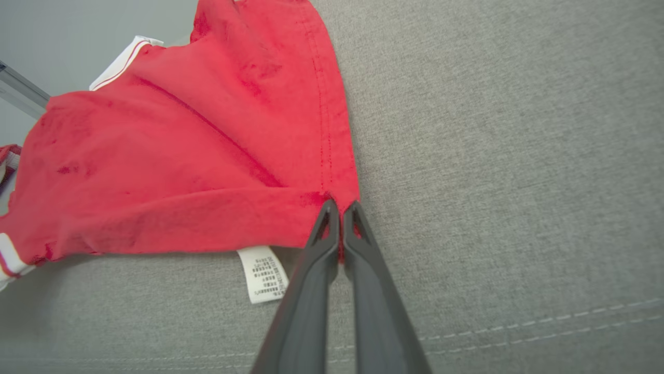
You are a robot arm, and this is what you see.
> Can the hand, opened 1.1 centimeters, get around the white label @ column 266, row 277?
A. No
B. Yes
A.
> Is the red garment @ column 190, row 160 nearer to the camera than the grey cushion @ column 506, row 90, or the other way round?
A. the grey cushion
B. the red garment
A.
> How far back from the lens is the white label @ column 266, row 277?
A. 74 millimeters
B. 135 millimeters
B.
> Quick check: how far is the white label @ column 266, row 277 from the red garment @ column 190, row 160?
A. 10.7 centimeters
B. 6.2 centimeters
A.
